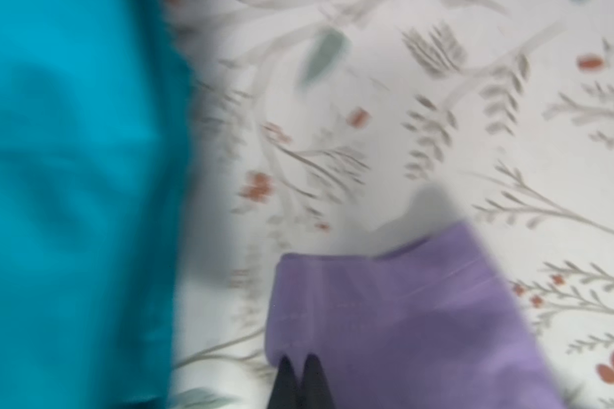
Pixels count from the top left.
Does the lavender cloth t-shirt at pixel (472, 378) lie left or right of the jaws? In the photo, the lavender cloth t-shirt at pixel (472, 378) is found to the right of the gripper.
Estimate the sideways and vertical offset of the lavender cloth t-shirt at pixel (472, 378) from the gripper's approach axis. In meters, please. To center the lavender cloth t-shirt at pixel (472, 378) on the tool axis, the gripper moves 0.062 meters to the right and 0.022 meters down.
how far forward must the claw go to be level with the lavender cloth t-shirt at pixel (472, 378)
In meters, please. Ignoring sideways offset, the lavender cloth t-shirt at pixel (472, 378) is ahead of the fingertips along the tool axis by 0.015 meters.
